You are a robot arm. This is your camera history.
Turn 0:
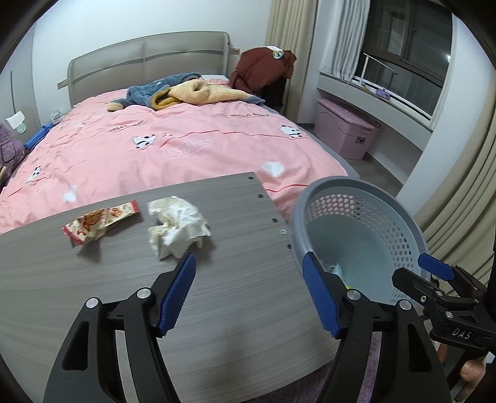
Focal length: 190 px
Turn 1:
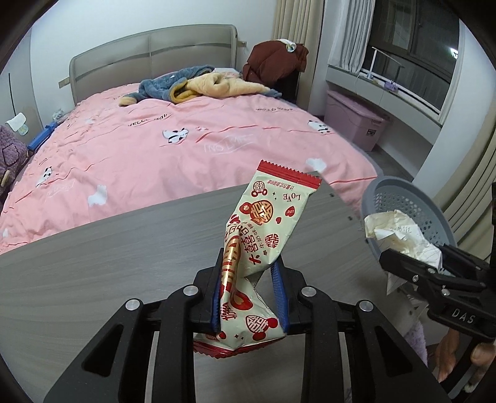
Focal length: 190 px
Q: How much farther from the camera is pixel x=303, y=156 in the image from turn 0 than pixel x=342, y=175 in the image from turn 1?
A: 85 millimeters
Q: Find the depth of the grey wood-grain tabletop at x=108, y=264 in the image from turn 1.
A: 185 millimeters
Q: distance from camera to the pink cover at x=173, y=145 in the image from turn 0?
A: 490 millimeters
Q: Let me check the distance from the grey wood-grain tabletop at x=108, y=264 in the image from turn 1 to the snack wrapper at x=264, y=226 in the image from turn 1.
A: 207 millimeters
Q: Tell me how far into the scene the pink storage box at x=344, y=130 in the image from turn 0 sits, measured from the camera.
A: 1519 millimeters
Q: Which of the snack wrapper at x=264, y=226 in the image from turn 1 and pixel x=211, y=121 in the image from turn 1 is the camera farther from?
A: pixel x=211, y=121 in the image from turn 1
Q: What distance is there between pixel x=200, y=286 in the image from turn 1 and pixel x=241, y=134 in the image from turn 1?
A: 470 millimeters
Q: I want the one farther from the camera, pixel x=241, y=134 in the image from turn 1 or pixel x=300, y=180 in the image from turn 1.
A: pixel x=241, y=134 in the image from turn 1
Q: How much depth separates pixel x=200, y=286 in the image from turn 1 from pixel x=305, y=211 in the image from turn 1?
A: 185 millimeters
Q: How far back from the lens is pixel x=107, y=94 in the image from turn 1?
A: 1055 millimeters
